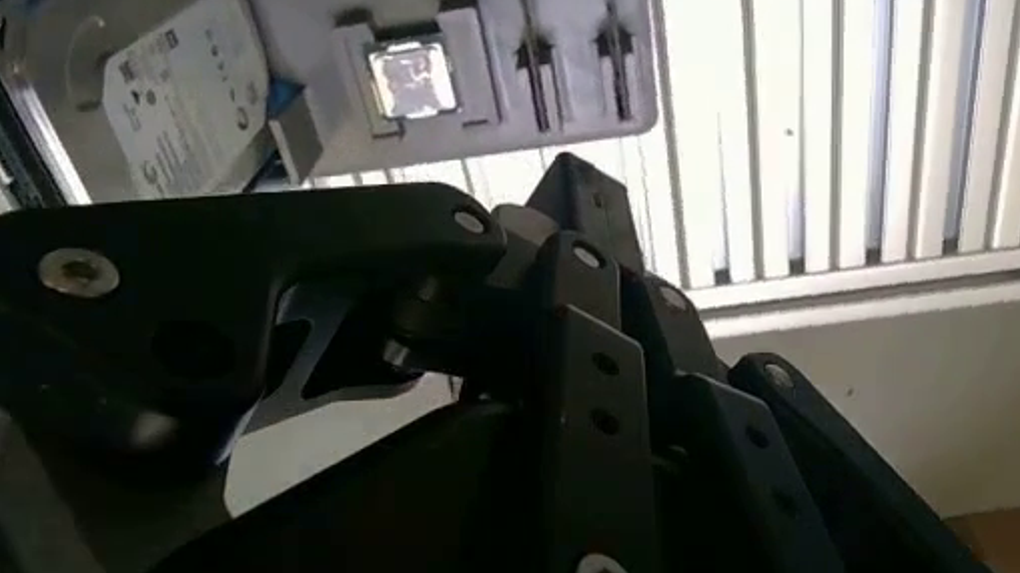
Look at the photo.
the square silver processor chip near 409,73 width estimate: 3 cm.
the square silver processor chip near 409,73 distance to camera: 35 cm.
